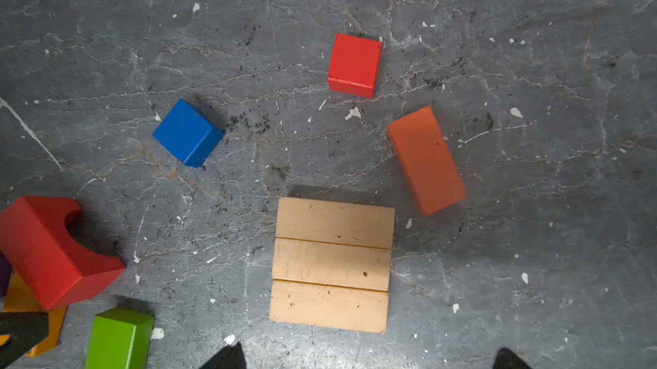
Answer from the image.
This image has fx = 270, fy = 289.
If a tape measure were stretched from the red cube located at 355,59 to the blue cube located at 187,135, which way would it unroll in the image, left or right?
[a] right [b] left
[b] left
To swap the blue cube located at 187,135 and the red cube located at 355,59, which way should someone at the camera slide the blue cube located at 187,135, right or left?
[a] right [b] left
[a] right
